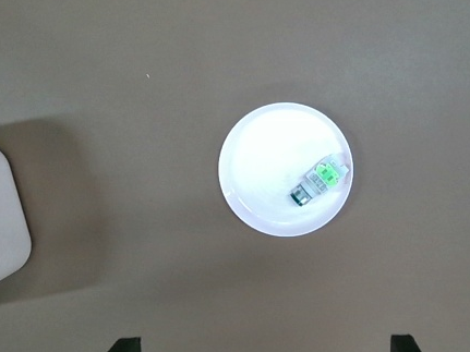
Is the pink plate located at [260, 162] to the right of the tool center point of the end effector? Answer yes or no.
No.
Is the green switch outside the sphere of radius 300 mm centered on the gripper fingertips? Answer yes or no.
Yes.
